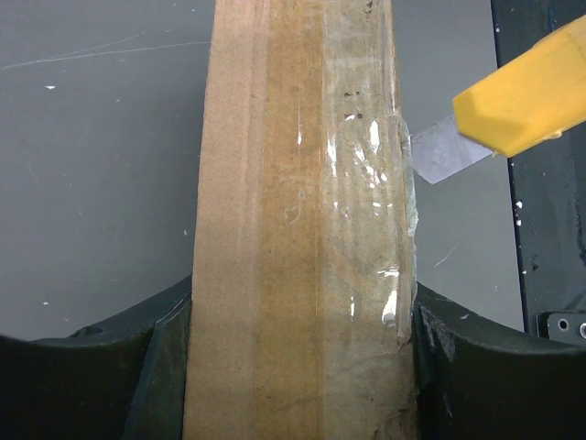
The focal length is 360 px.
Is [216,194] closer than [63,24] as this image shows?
Yes

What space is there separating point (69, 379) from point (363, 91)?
0.327 feet

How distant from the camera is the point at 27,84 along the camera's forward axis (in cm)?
28.3

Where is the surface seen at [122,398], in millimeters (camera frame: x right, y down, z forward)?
(-31, 32, 63)

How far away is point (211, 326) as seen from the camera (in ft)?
0.31

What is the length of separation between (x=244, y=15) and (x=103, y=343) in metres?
0.10

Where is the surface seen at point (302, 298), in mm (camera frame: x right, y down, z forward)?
(1, 20, 94)

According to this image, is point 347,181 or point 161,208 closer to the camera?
point 347,181

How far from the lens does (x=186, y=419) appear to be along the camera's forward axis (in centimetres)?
9.2

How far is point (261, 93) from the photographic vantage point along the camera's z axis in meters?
0.11

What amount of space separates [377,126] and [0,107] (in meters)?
0.31

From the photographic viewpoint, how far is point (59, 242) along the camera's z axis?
26.1 cm

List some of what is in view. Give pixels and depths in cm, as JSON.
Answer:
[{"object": "taped cardboard", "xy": [293, 229], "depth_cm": 9.8}, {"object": "knife", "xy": [531, 92], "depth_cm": 11.0}]

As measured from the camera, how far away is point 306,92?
107 mm

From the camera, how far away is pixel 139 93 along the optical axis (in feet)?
0.97

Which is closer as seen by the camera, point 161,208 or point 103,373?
point 103,373

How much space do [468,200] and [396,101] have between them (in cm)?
24.5

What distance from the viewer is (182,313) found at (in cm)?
9.2
